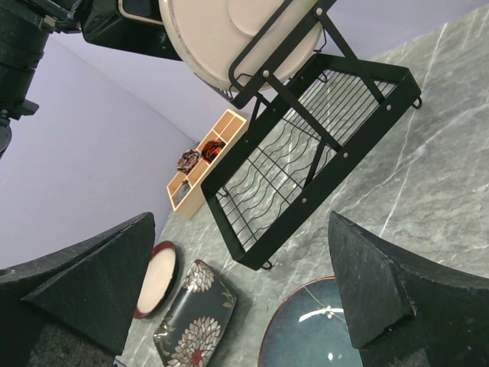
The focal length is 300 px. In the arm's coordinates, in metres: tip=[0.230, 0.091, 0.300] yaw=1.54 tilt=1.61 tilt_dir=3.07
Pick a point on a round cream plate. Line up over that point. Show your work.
Round cream plate: at (209, 30)
Going straight down, the gripper lands at: (450, 344)
Offset right in the picture ≈ -0.034 m
Offset up in the picture ≈ 0.261 m
Picture right, in the arm's axes = (cos(yaw), sin(yaw)) = (cos(1.54), sin(1.54)) = (0.031, 1.000)
Picture up, in the arm's axes = (-sin(yaw), cos(yaw)) = (-1.000, 0.031)
Move = offset right * picture right + offset up * picture up = -0.034 * (0.031, 1.000) + 0.261 * (-1.000, 0.031) = (-0.262, -0.026) m
Goal = tip + move = (0.230, 0.091) + (-0.262, -0.026) = (-0.032, 0.065) m
Distance to move = sqrt((-0.262)^2 + (-0.026)^2) = 0.263 m
Already lined up (within 0.02 m)? 0.263 >= 0.02, so no
